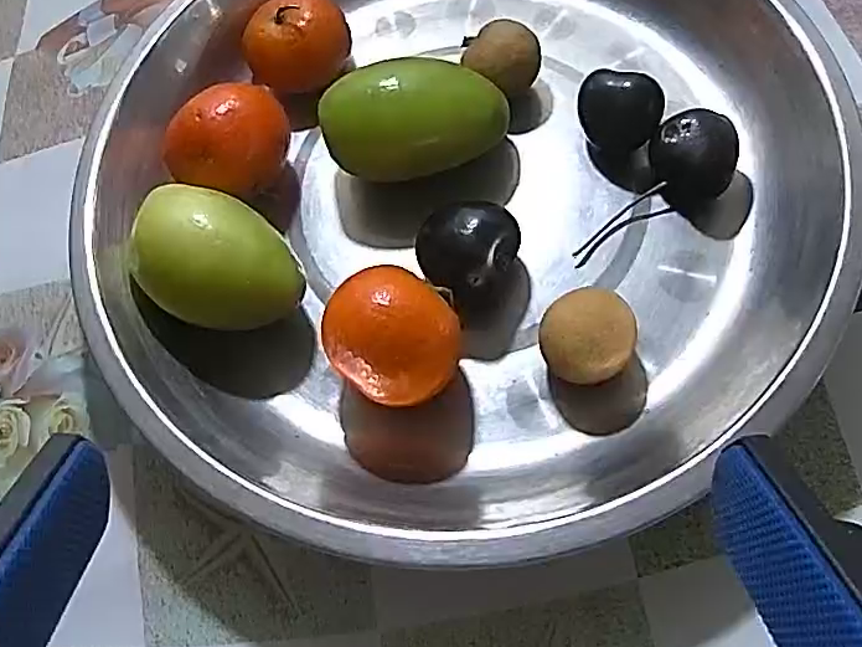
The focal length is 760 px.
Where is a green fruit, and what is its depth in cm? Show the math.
Position in the image: (397, 118)
Edge pixels: (322, 135), (505, 98)
Apparent span = √((505 − 322)² + (135 − 98)²) = 187 px
Actual span ≈ 5.5 cm
Distance = focal length × actual span ÷ apparent span = 760 × 5.5 ÷ 187 = 22.4 cm
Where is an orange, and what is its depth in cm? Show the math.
Position in the image: (391, 337)
Edge pixels: (338, 286), (445, 384)
Apparent span = √((445 − 338)² + (384 − 286)²) = 145 px
Actual span ≈ 3.6 cm
Distance = focal length × actual span ÷ apparent span = 760 × 3.6 ÷ 145 = 18.9 cm
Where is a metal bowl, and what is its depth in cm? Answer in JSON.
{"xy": [742, 297], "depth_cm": 19.9}
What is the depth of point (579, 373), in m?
0.19
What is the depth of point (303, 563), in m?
0.19
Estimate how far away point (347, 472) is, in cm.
19.2
